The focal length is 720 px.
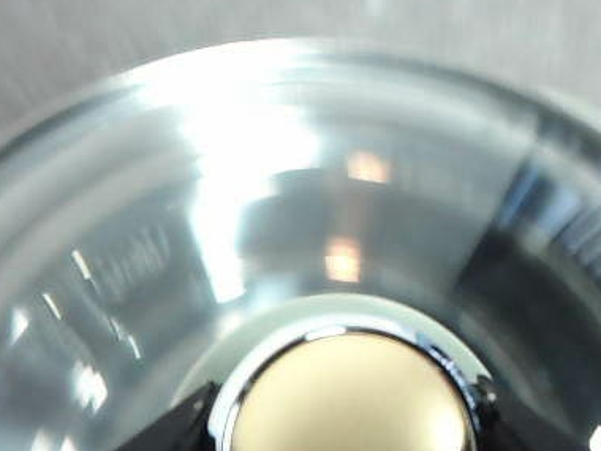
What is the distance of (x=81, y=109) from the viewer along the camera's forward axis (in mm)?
182

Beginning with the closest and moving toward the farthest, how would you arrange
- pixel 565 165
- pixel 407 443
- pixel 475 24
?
pixel 407 443 → pixel 565 165 → pixel 475 24

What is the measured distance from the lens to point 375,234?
19.8 centimetres

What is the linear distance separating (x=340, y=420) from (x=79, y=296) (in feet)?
0.355

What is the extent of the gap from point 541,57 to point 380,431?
1.175ft

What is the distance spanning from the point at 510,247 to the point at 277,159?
0.219 feet

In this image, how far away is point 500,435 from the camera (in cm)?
10.3

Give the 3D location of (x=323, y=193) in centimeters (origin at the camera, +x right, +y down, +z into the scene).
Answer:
(0.6, -0.9, 19.6)

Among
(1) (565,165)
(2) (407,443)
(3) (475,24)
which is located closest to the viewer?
(2) (407,443)

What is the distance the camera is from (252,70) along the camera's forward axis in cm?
18.5

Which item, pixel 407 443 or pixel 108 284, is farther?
pixel 108 284

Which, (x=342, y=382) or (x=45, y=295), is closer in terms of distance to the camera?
(x=342, y=382)

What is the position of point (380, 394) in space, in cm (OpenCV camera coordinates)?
(1.2, 2.5, 10.3)

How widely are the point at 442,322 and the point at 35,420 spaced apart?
110mm

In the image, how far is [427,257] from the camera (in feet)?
0.646

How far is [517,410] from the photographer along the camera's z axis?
11.0 centimetres

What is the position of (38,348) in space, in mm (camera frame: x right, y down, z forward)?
(-66, 32, 187)

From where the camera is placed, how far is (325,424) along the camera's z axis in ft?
0.335

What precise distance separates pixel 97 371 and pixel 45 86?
24.0cm

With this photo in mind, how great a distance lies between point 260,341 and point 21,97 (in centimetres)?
31.8

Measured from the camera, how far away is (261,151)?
0.192m

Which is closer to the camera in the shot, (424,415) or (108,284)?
(424,415)

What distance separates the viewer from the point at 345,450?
101mm
